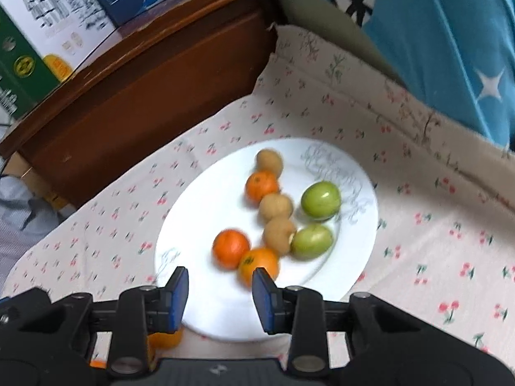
Suppose the orange located at (232, 244) and the green fruit located at (310, 242) swapped positions. From the camera's view, which side of the green fruit located at (310, 242) would the orange located at (232, 244) sit on, left or right?
right
Trading the positions of the orange located at (232, 244) and the green fruit located at (310, 242), which of them, the orange located at (232, 244) or the green fruit located at (310, 242), moves to the right?
the orange
